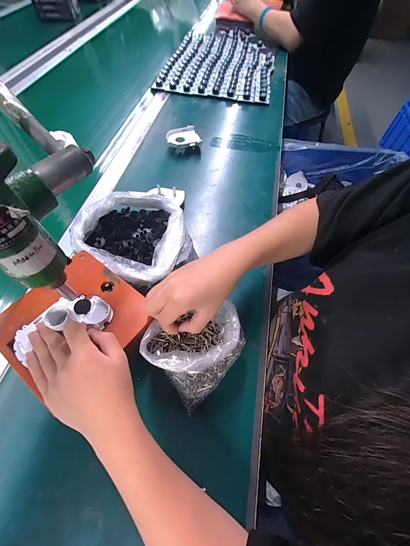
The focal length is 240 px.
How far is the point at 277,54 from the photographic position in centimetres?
82.4

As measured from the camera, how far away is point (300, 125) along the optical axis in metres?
1.155

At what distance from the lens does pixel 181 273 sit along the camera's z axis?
273 mm

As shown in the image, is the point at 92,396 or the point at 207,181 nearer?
the point at 92,396

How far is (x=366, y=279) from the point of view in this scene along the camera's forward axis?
0.688ft

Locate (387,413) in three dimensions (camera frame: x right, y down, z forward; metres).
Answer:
(0.127, 0.098, 0.164)

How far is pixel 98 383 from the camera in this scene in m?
0.225

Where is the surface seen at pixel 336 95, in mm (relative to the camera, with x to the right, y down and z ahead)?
(583, -792, 1048)

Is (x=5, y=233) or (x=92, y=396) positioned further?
(x=92, y=396)

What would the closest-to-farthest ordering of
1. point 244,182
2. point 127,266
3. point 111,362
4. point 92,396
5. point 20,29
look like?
point 92,396
point 111,362
point 127,266
point 244,182
point 20,29

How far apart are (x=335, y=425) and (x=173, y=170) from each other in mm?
523

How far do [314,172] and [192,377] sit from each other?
2.928ft

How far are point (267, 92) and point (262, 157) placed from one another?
282 millimetres

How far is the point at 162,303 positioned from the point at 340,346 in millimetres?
181

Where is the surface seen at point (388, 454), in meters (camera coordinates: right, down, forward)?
(0.118, 0.117, 0.152)

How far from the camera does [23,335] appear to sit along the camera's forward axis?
0.275 metres

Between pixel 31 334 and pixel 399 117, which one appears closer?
pixel 31 334

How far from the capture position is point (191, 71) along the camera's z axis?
0.743 metres

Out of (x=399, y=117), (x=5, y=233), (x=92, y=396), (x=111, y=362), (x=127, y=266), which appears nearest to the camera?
(x=5, y=233)

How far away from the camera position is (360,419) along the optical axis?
6.77 inches

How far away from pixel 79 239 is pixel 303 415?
36.7 cm

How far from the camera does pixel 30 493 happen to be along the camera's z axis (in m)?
0.262

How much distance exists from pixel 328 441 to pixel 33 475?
0.323 meters
